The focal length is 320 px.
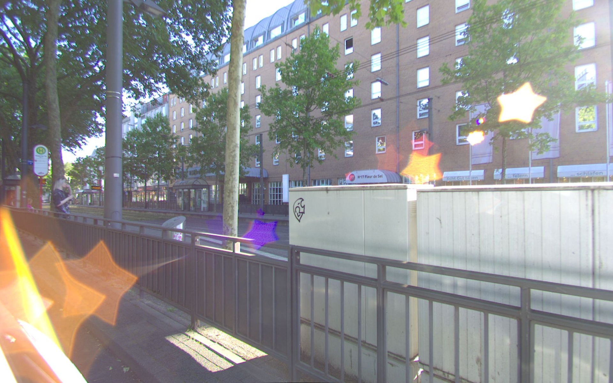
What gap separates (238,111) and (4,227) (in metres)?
18.8

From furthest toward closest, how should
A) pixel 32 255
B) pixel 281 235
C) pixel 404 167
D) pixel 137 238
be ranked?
pixel 404 167 > pixel 281 235 > pixel 137 238 > pixel 32 255

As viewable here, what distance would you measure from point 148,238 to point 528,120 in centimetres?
1367

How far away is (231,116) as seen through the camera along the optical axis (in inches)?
150

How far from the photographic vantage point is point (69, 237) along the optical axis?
6898mm

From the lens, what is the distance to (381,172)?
2871 centimetres

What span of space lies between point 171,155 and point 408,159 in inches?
1062

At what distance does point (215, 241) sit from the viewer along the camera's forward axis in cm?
1025

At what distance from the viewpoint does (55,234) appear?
7.96 metres

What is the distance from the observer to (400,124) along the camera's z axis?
30.5 m

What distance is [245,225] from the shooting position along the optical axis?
19190 mm

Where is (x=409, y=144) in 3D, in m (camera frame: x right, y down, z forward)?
(10.05, -4.17, 29.82)

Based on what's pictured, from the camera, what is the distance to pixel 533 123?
35.1 ft

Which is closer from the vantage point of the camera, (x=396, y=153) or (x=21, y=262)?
(x=21, y=262)

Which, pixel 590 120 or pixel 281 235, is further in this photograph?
pixel 590 120

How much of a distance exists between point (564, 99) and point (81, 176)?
8009 cm

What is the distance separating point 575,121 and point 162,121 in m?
40.4

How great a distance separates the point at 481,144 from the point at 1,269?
2407 cm

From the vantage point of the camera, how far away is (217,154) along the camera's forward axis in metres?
29.5

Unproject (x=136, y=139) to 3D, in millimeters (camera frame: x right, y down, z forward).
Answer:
(-23415, -6974, 45225)

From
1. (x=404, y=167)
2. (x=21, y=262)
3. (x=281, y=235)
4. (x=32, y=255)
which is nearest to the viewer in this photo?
(x=21, y=262)

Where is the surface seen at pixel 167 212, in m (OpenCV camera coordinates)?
(-14.33, 2.25, 33.90)

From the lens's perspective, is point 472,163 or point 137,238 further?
point 472,163
